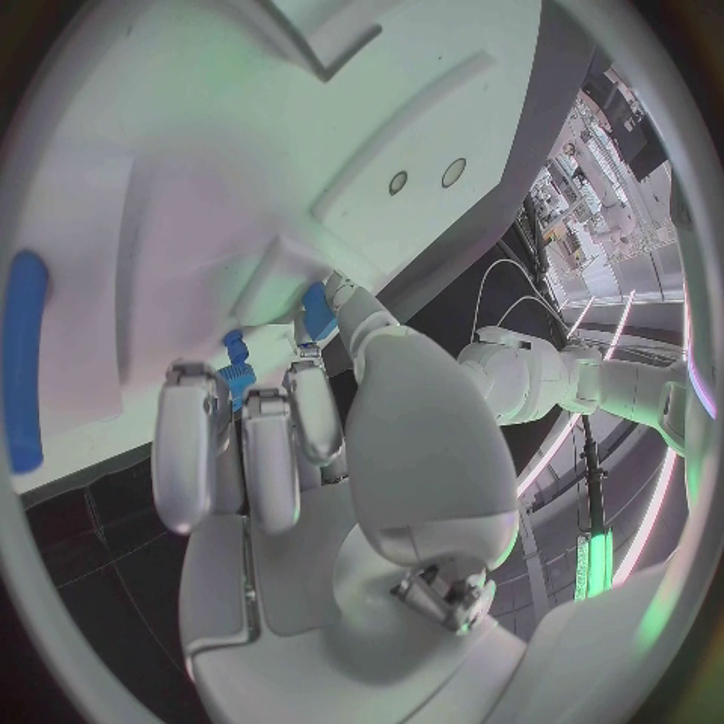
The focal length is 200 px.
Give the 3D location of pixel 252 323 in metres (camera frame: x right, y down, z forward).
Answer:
(-0.064, -0.019, 0.116)

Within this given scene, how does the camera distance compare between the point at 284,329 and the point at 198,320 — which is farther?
the point at 284,329

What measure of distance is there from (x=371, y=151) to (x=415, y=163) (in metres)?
0.031

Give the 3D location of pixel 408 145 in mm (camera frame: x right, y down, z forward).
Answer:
(24, -79, 71)

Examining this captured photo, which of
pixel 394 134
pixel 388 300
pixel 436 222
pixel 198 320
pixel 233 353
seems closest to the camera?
pixel 394 134

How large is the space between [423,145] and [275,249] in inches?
3.30

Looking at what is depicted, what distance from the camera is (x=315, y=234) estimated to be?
0.101 meters

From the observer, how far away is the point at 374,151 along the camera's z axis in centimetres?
6.8

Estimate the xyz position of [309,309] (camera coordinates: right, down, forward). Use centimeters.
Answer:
(-2.9, -2.7, 12.7)

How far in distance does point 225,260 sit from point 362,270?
115mm

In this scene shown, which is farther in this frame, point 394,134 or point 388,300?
point 388,300

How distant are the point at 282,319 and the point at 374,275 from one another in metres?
0.099

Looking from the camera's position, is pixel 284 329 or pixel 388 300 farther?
pixel 388 300

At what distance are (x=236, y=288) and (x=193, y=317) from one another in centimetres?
2.6

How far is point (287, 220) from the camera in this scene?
82 mm

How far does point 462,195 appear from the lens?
0.141m

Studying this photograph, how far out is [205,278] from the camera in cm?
7.4

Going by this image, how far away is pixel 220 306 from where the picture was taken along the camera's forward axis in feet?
0.311

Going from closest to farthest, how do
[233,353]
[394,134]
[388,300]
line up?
[394,134]
[233,353]
[388,300]

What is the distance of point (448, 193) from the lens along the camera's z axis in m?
0.127

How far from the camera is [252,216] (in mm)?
68

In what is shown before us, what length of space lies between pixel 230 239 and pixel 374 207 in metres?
0.074

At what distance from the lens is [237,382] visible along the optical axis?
15.3 cm
